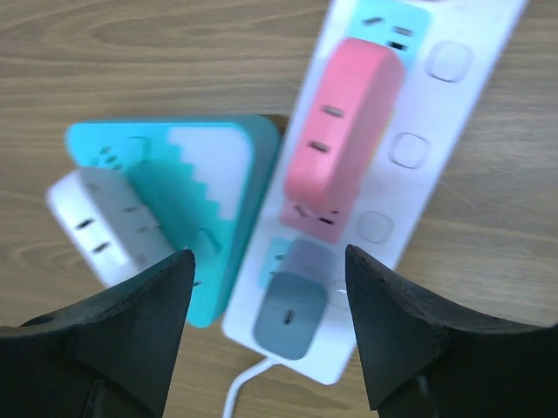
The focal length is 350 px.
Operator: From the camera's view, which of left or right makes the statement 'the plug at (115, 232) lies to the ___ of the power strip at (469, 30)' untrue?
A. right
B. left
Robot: A
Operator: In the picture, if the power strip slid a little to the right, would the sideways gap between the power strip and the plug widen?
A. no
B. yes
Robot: B
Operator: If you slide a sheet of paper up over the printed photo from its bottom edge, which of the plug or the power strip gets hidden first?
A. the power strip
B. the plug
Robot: B
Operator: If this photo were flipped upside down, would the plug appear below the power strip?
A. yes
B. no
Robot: B
